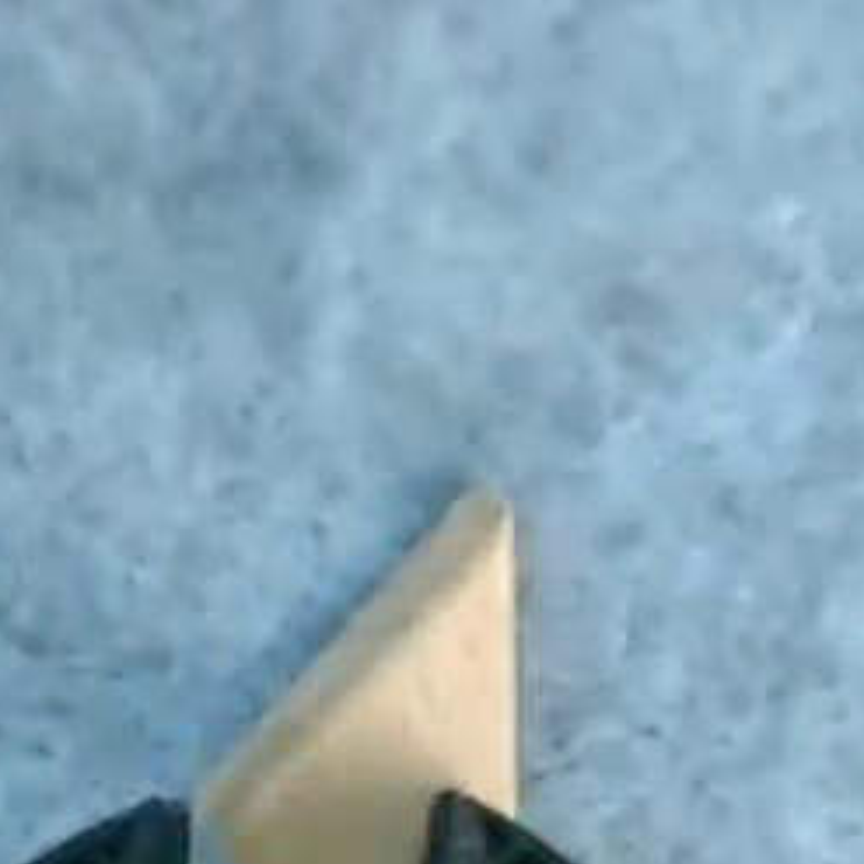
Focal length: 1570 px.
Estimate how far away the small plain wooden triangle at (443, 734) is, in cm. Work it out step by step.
Real size ~ 1.9 cm
Edge pixels: (323, 650), (520, 788)
Size in the image = sqrt((520 - 323)**2 + (788 - 650)**2) = 241 px
Distance from the camera = focal length * real size / size in the image = 1570 * 1.9 / 241 = 12.4 cm
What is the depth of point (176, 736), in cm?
12.7
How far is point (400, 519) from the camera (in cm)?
11.8
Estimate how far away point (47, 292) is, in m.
0.109
